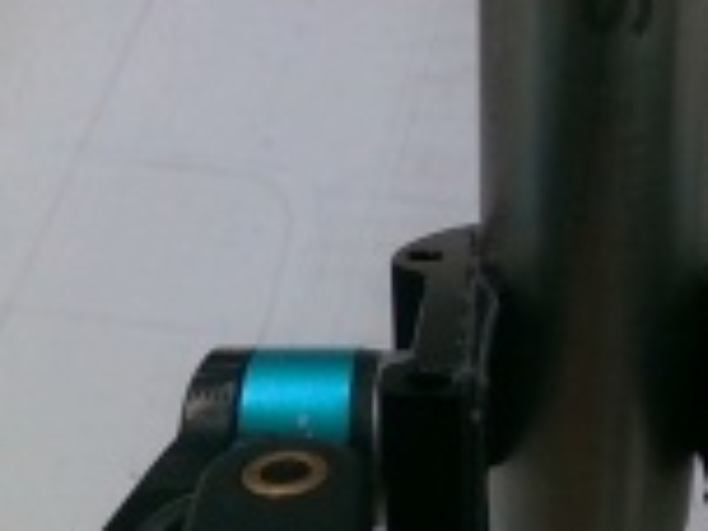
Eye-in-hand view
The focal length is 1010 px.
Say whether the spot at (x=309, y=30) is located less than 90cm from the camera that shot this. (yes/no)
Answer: Yes.
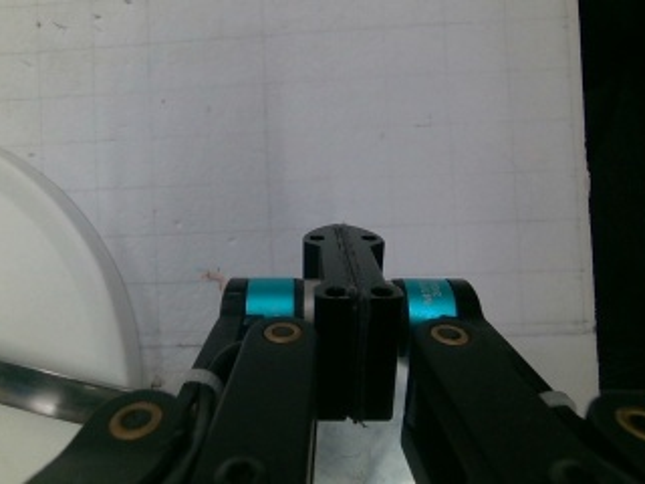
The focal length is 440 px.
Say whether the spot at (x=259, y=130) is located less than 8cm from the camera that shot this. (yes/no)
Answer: No.
